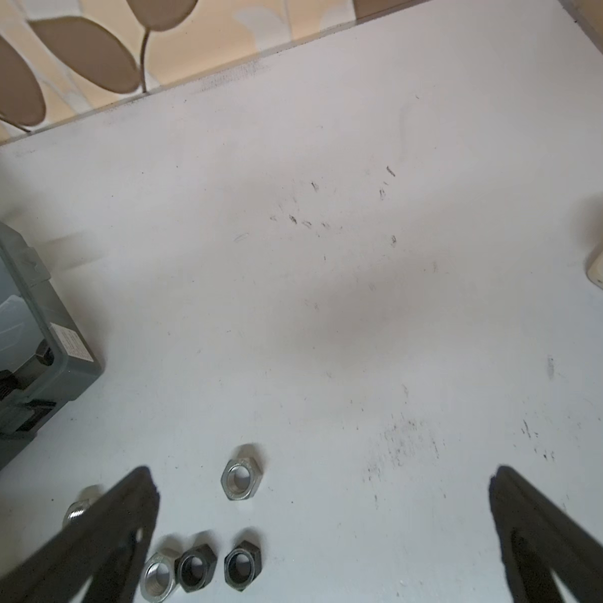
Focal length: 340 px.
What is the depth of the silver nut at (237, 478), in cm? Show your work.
Real size ≈ 2.8 cm
Edges: (221, 478), (261, 478)
Apparent size = 261 - 221 = 40 px
Distance from the camera = focal length × real size / apparent size = 340 × 2.8 / 40 = 23.8 cm
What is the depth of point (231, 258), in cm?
30.6
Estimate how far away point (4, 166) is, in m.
0.400
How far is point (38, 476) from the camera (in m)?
0.263
